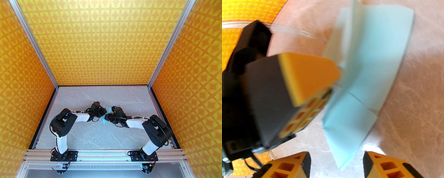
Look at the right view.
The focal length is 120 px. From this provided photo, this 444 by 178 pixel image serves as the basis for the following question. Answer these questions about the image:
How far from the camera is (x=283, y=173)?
5.4 cm

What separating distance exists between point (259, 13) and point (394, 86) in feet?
2.297

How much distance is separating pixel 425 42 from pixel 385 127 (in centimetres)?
8.1

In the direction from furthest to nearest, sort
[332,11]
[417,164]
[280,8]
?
[280,8] → [332,11] → [417,164]

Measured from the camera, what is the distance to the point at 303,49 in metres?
0.190

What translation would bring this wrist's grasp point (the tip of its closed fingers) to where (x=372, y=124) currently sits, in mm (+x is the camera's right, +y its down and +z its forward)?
(33, -22, 12)

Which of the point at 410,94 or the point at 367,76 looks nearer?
the point at 410,94

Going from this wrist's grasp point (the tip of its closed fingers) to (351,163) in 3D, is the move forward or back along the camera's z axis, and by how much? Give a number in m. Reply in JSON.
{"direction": "forward", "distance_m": 0.029}

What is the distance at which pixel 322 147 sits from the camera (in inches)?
6.18

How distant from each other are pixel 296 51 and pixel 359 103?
17.2cm

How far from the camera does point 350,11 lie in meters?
0.113

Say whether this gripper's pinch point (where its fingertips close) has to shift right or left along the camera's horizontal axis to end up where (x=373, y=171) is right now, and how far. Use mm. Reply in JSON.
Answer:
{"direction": "right", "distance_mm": 25}

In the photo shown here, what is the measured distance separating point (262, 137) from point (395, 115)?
9.9cm

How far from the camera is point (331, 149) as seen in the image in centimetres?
14.4

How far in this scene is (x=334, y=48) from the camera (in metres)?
0.135

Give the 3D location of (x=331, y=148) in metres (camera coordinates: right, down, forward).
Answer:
(-0.003, 0.070, 0.143)

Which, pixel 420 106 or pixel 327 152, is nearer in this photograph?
pixel 420 106

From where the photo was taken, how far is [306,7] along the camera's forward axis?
0.194m

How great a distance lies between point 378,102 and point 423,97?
41 mm

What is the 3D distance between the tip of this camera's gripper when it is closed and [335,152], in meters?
0.055

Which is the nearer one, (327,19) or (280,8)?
(327,19)

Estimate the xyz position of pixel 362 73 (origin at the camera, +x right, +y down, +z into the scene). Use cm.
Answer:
(2.7, -2.0, 10.8)

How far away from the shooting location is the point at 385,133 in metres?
0.092

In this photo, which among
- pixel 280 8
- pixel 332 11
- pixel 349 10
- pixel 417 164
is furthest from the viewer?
pixel 280 8

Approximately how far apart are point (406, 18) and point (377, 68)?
0.193 ft

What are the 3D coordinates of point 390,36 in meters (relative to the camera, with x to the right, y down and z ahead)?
(0.050, -0.052, 0.084)

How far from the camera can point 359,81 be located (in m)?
0.112
